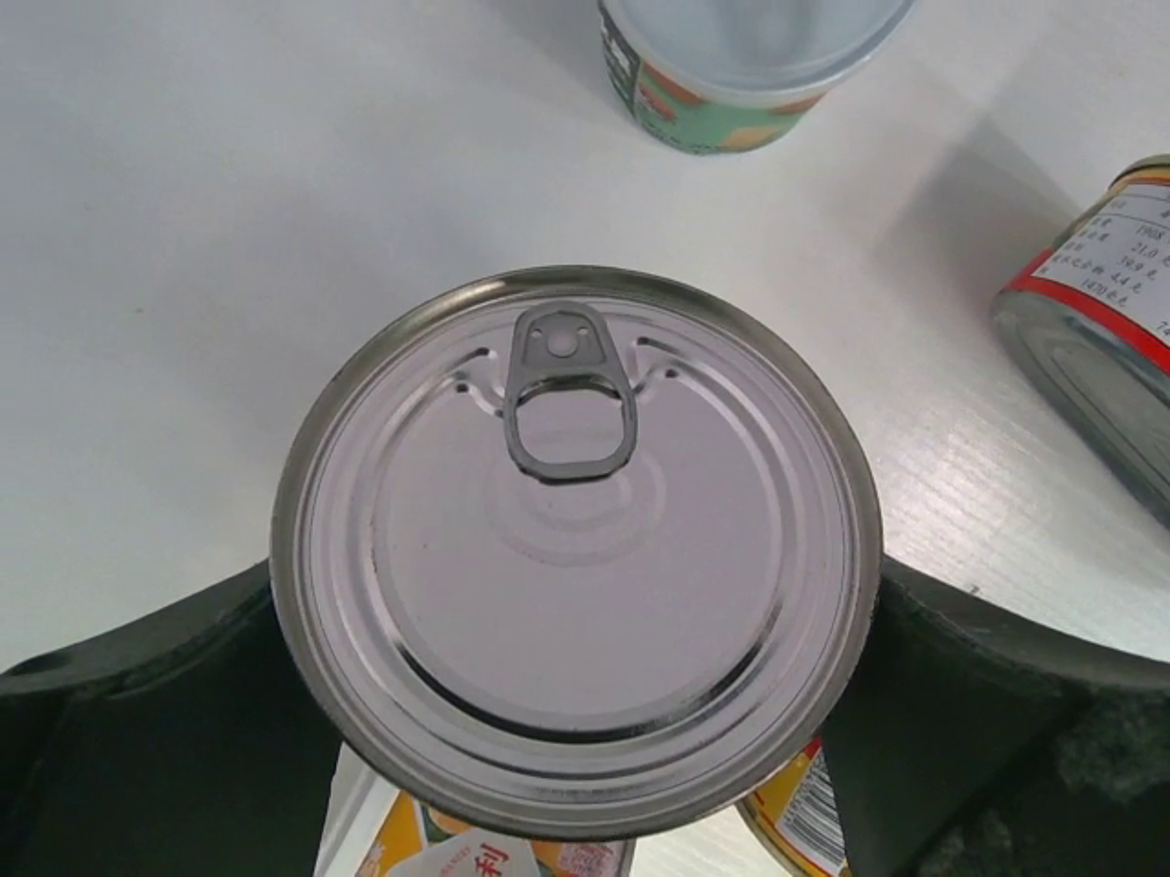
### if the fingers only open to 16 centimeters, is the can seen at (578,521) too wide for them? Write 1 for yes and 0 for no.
0

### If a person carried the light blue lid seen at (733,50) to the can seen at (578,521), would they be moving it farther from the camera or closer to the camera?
closer

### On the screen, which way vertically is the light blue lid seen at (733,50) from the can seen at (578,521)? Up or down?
up

